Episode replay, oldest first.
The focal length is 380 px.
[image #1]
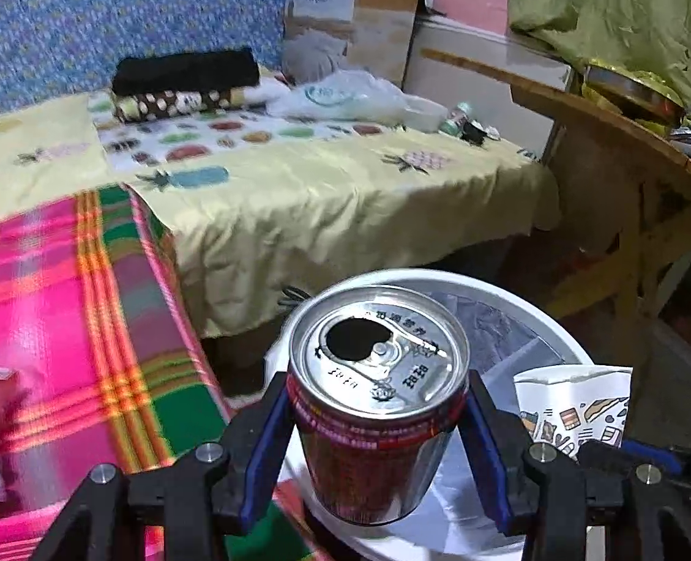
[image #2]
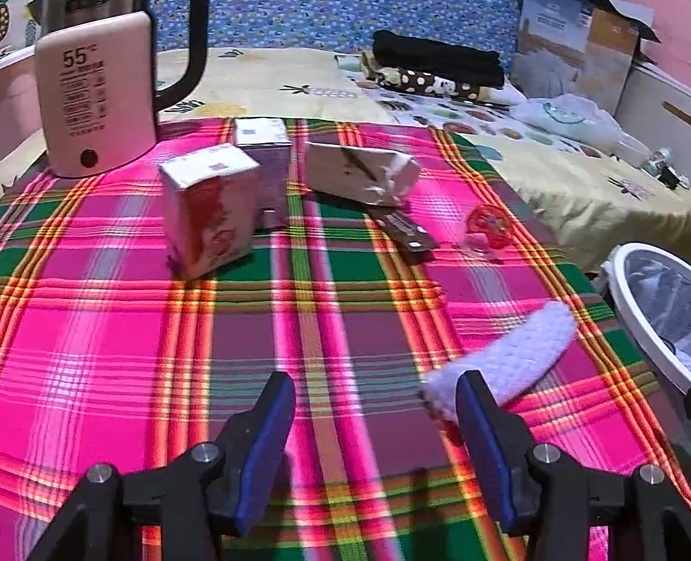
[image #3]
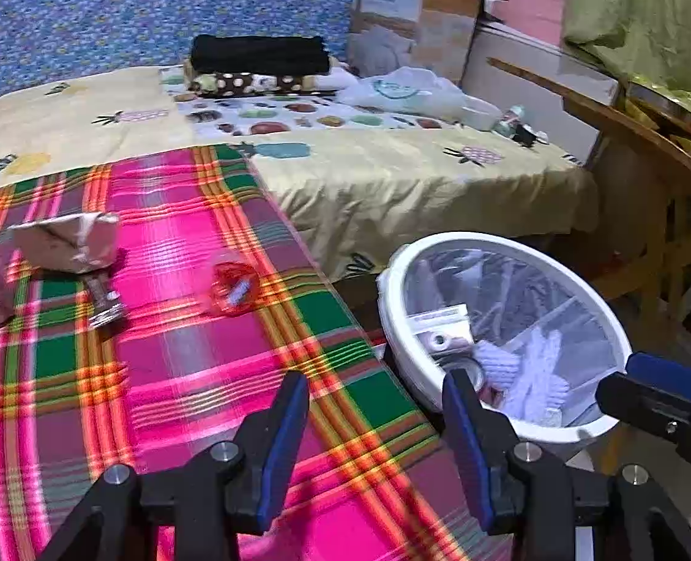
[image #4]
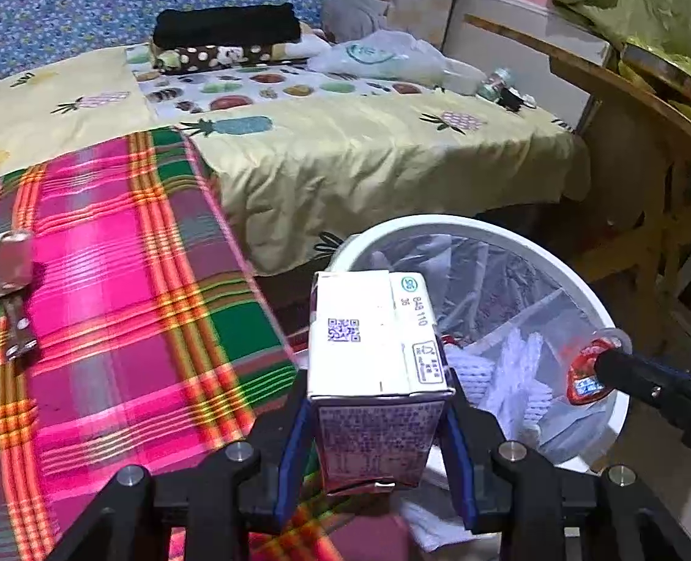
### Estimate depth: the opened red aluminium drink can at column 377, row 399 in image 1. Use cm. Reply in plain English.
Roughly 8.8 cm.

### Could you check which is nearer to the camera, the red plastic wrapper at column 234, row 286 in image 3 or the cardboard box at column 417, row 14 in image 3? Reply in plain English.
The nearer one is the red plastic wrapper.

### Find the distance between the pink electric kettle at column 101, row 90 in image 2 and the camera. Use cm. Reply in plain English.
Estimated at 27.2 cm.

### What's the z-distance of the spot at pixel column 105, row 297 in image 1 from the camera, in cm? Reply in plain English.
Maybe 23.8 cm.

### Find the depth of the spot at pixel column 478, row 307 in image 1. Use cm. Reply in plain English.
It's 31.8 cm away.

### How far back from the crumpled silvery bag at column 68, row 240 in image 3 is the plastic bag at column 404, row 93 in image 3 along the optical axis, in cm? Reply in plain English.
Around 77.4 cm, I think.

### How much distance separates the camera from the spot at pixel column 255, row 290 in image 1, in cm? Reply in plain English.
That's 58.5 cm.

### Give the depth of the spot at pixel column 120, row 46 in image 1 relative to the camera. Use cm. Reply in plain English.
Around 91.7 cm.

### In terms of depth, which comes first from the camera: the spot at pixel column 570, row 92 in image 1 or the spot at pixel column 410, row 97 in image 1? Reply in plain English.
The spot at pixel column 570, row 92 in image 1 is closer.

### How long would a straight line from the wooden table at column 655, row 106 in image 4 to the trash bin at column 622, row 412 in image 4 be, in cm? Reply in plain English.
I'd say 31.9 cm.

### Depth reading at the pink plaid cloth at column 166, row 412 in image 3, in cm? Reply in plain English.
It's 18.6 cm away.

